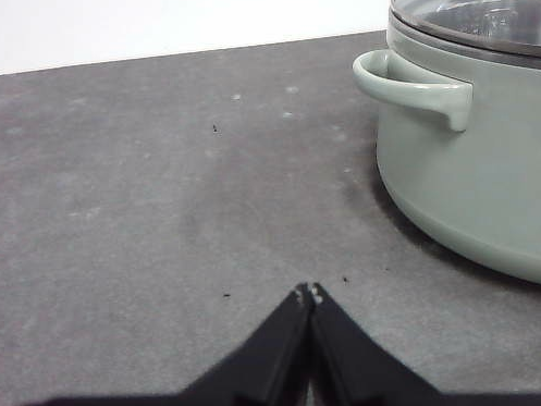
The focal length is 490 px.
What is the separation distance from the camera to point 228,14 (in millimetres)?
731

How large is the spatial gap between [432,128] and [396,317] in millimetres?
105

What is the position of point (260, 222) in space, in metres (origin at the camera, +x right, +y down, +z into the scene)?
(-0.007, 0.014, 0.360)

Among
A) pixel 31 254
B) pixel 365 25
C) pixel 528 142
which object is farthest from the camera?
pixel 365 25

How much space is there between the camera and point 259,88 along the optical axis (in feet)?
1.93

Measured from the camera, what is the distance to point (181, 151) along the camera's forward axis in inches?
18.40

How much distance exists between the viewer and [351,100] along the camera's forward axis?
533 millimetres

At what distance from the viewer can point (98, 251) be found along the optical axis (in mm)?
350

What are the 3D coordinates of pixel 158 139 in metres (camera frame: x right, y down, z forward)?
(-0.109, -0.062, 0.495)

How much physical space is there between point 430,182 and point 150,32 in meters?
0.57

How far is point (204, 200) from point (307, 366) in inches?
11.24

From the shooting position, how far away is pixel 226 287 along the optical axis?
0.31 metres

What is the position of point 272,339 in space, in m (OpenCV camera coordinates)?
(0.000, 0.027, 0.098)

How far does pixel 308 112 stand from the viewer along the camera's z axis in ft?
1.69

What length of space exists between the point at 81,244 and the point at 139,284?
0.227 ft

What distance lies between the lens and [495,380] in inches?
9.10

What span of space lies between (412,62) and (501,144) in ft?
0.22

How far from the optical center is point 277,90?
1.897 ft

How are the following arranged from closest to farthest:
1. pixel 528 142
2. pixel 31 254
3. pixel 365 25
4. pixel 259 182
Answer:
pixel 528 142 < pixel 31 254 < pixel 259 182 < pixel 365 25

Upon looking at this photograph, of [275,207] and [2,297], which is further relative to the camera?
[275,207]

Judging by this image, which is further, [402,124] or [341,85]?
[341,85]

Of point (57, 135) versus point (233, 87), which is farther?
point (233, 87)

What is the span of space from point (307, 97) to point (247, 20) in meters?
0.26
